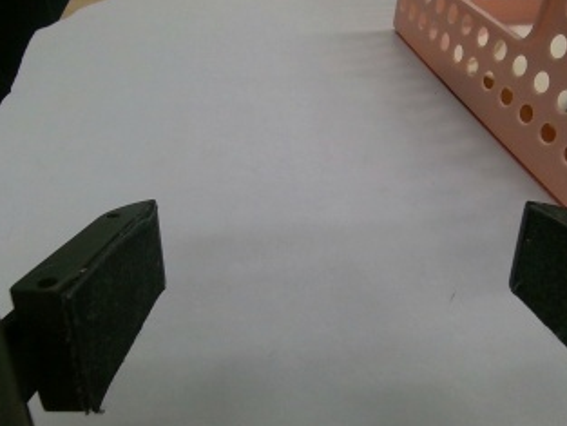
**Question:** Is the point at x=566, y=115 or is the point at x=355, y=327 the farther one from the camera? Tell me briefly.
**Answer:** The point at x=566, y=115 is the more distant one.

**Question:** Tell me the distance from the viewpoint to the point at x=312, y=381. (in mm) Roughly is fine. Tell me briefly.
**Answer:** Roughly 118 mm from the viewpoint.

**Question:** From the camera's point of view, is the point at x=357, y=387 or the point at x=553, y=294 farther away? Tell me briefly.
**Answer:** That would be the point at x=357, y=387.

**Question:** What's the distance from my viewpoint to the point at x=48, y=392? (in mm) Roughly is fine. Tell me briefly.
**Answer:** I'd say 64 mm.

